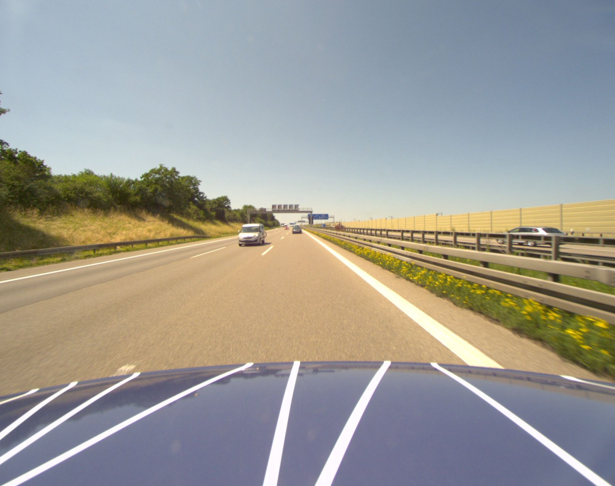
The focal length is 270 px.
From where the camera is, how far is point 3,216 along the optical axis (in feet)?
58.4

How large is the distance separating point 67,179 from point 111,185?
14.8ft

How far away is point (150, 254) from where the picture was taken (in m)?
17.6

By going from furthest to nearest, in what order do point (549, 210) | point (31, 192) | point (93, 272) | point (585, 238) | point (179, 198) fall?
point (179, 198) → point (549, 210) → point (31, 192) → point (585, 238) → point (93, 272)

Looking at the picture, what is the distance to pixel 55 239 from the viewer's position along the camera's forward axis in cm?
1907

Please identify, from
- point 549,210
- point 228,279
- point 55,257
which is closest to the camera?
point 228,279

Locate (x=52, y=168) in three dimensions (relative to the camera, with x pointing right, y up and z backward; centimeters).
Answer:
(-3060, 886, -3014)

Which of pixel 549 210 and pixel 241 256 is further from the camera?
pixel 549 210

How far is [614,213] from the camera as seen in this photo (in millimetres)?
24488

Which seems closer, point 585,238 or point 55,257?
point 55,257

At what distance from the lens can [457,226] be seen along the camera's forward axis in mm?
47535

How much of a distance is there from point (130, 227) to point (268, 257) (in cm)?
2313

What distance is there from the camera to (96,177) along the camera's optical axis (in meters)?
35.5

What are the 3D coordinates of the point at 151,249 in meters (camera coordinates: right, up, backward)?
(-13.34, -0.53, -22.22)

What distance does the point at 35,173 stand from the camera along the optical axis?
2328 cm

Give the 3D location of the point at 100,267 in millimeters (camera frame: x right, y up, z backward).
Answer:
(-9747, -1130, -12194)

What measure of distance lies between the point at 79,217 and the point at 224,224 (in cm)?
4536

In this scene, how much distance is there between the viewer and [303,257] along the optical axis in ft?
44.6

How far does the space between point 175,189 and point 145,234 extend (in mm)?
18792

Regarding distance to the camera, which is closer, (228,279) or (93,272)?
(228,279)

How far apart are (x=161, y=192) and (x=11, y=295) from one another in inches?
1600

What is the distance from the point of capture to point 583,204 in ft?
88.6

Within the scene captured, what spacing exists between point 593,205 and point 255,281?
111 ft
